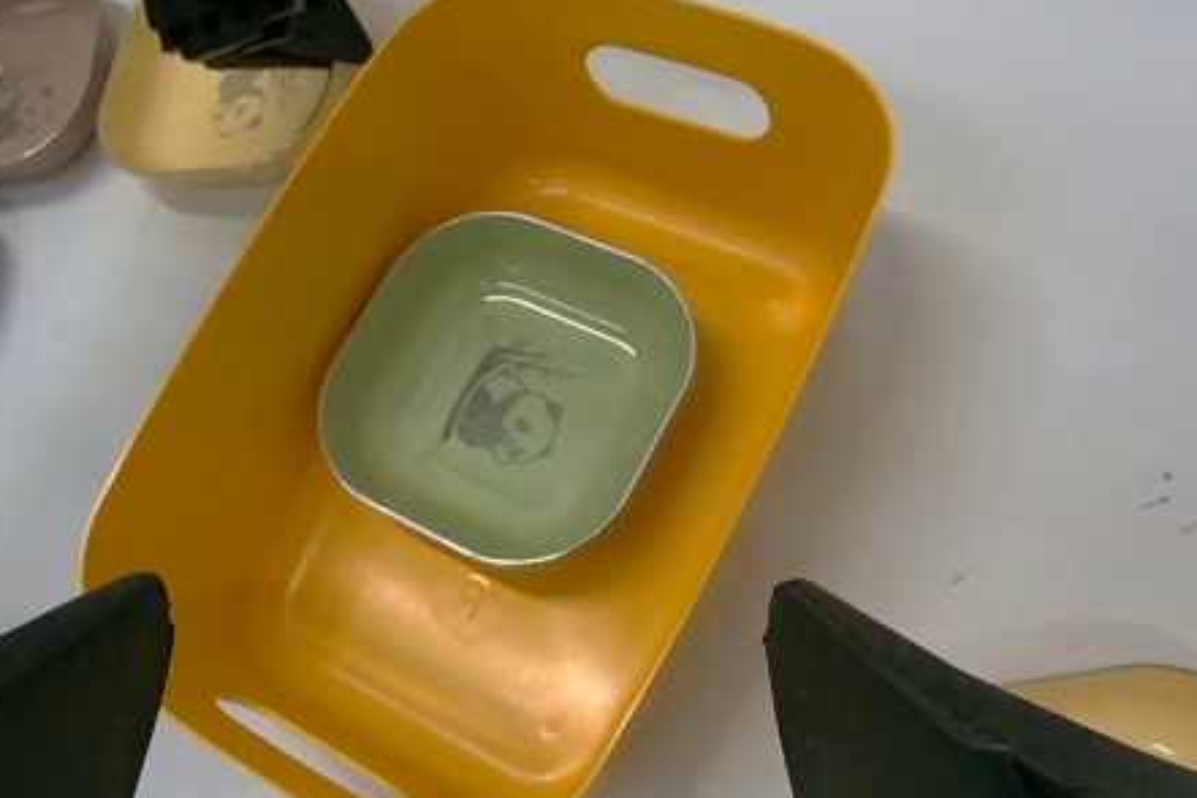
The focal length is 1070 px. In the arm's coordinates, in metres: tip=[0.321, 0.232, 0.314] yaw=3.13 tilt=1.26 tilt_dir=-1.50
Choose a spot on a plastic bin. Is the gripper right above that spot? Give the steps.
Plastic bin: pixel (807, 175)
Spot straight below the gripper: (685, 789)
Error right in the picture ≈ 0.068 m
Error up in the picture ≈ 0.228 m
Picture right, in the arm's axes = (cos(yaw), sin(yaw)) = (cos(3.13), sin(3.13)) = (-1.000, 0.012)
Picture up, in the arm's axes = (-sin(yaw), cos(yaw)) = (-0.012, -1.000)
Move = error right · picture right + error up · picture up = 0.068 · (-1.000, 0.012) + 0.228 · (-0.012, -1.000) = (-0.071, -0.227) m
Goal = tip + move = (0.321, 0.232) + (-0.071, -0.227) = (0.250, 0.005) m
Length of the move = √((-0.071)² + (-0.227)²) = 0.238 m
Lined up (within 0.02 m)? 0.238 ≥ 0.02, so no
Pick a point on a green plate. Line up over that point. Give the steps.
Green plate: pixel (506, 386)
Spot straight below the gripper: (685, 789)
Error right in the picture ≈ -0.066 m
Error up in the picture ≈ 0.170 m
Picture right, in the arm's axes = (cos(yaw), sin(yaw)) = (cos(3.13), sin(3.13)) = (-1.000, 0.012)
Picture up, in the arm's axes = (-sin(yaw), cos(yaw)) = (-0.012, -1.000)
Move = error right · picture right + error up · picture up = -0.066 · (-1.000, 0.012) + 0.170 · (-0.012, -1.000) = (0.064, -0.171) m
Goal = tip + move = (0.321, 0.232) + (0.064, -0.171) = (0.385, 0.061) m
Length of the move = √(0.064² + (-0.171)²) = 0.183 m
Lined up to begin with (within 0.02 m)? 0.183 ≥ 0.02, so no
